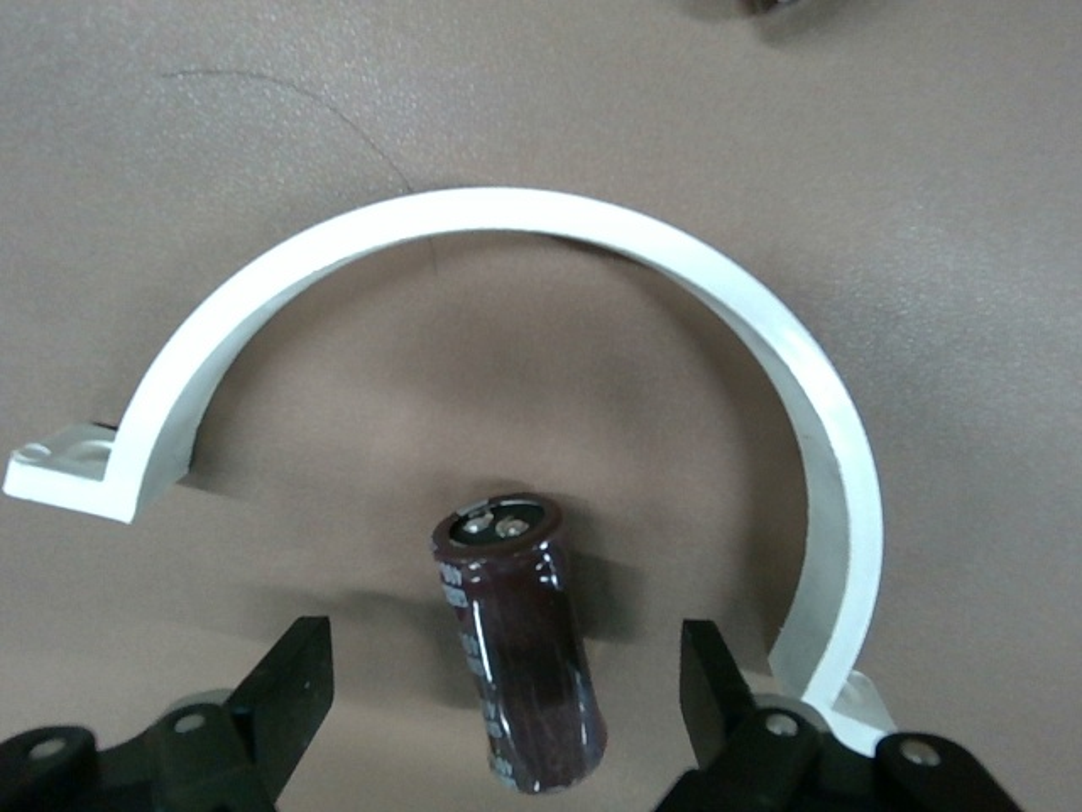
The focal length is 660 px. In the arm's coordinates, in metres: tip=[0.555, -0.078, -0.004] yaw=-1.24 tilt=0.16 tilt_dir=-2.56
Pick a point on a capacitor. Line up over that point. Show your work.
Capacitor: at (521, 638)
Spot straight below the gripper: (505, 661)
Offset right in the picture ≈ 0.004 m
Offset up in the picture ≈ 0.022 m
Picture right, in the arm's axes = (cos(yaw), sin(yaw)) = (cos(-1.24), sin(-1.24)) = (0.325, -0.946)
Picture up, in the arm's axes = (-sin(yaw), cos(yaw)) = (0.946, 0.325)
Move = offset right × picture right + offset up × picture up = 0.004 × (0.325, -0.946) + 0.022 × (0.946, 0.325) = (0.022, 0.003) m
Target = tip + move = (0.555, -0.078) + (0.022, 0.003) = (0.577, -0.075) m
Length of the move = √(0.022² + 0.003²) = 0.022 m
Lined up to begin with (within 0.02 m)? 0.022 ≥ 0.02, so no
